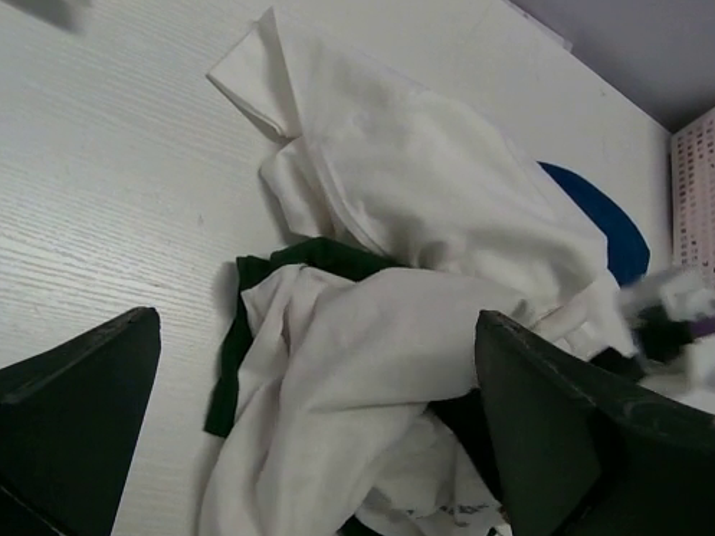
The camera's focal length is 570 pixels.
**the point at (158, 303) further than 20 inches from cam
A: No
B: Yes**
A

**How far from the camera would you say the point at (524, 252) is?
A: 7.4 inches
B: 29.3 inches
C: 14.7 inches**
C

**Which is at less depth: the point at (466, 66) or the point at (222, 449)?
A: the point at (466, 66)
B: the point at (222, 449)**
B

**depth check: the point at (475, 69) vs the point at (246, 486), which is farther
A: the point at (475, 69)
B: the point at (246, 486)**
A

**Please compute the straight-line distance between the point at (475, 69) and the point at (416, 12).
A: 3.3 inches
B: 1.5 inches**
A

